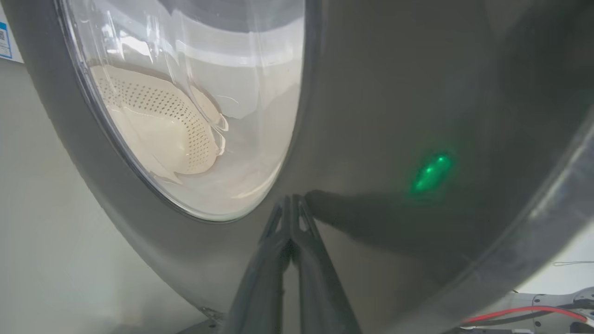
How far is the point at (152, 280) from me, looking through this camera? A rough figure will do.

about 19 in

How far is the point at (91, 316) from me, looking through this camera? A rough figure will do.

about 16 in

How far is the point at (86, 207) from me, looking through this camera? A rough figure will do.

about 17 in

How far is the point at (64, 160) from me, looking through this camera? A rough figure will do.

about 17 in

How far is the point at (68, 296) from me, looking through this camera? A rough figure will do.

about 15 in

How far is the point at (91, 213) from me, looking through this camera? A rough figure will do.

about 18 in

